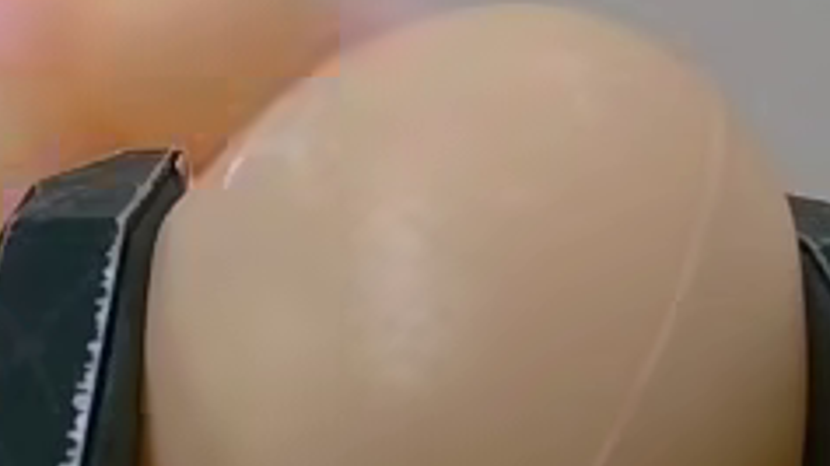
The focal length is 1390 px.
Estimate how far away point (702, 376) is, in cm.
6.9
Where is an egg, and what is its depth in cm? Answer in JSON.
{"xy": [464, 383], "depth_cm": 6.6}
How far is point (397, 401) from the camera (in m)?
0.066
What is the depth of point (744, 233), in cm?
7.4
